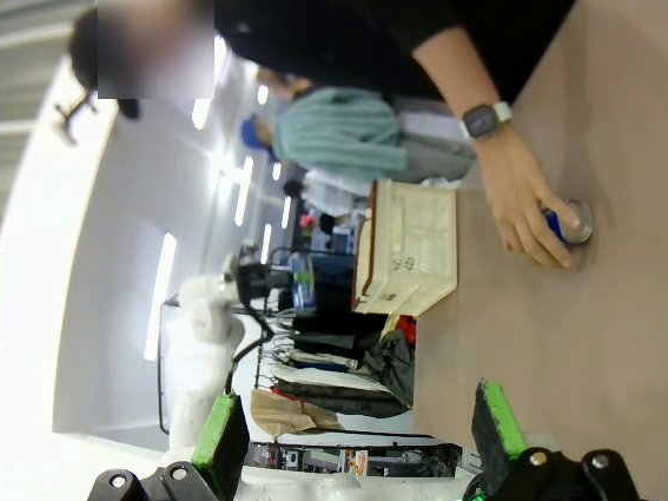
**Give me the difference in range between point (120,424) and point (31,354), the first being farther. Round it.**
Roughly 40 cm.

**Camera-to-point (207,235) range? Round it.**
Roughly 332 cm.

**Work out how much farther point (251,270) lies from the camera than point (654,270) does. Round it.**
Roughly 70 cm.

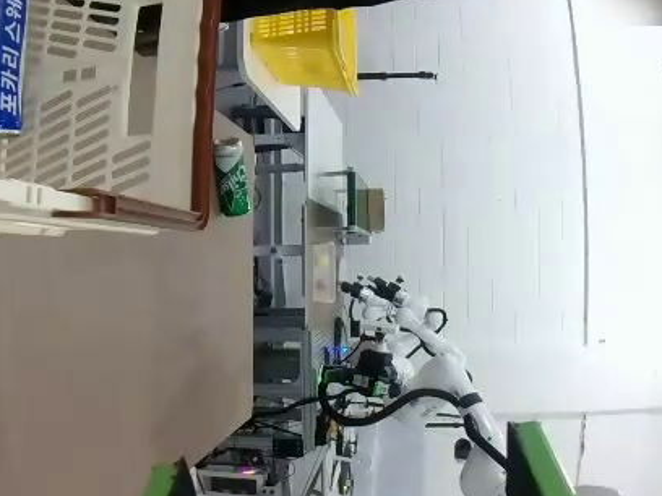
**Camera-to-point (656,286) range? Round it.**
Roughly 412 cm.

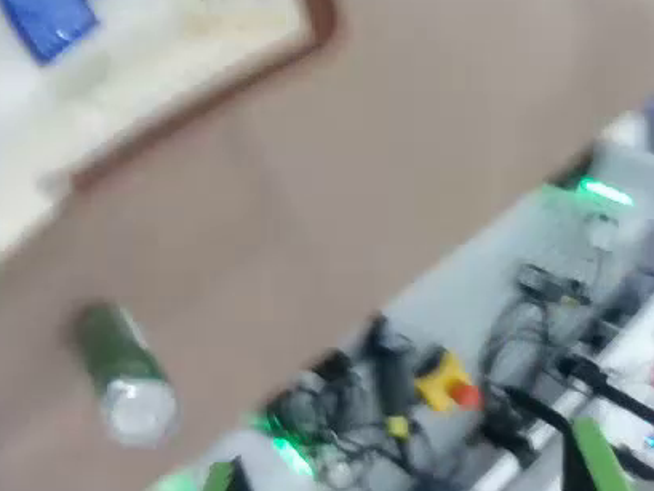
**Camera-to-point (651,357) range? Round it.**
Roughly 117 cm.

